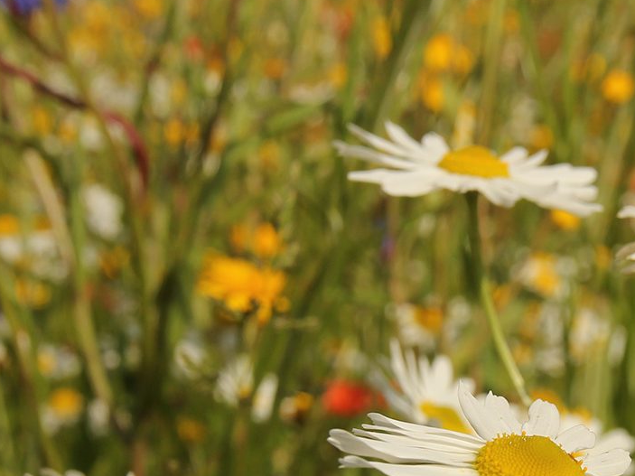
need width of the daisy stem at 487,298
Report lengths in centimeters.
0.2 cm
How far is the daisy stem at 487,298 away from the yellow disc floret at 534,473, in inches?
3.0 in
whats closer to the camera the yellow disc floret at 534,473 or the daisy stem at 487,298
the yellow disc floret
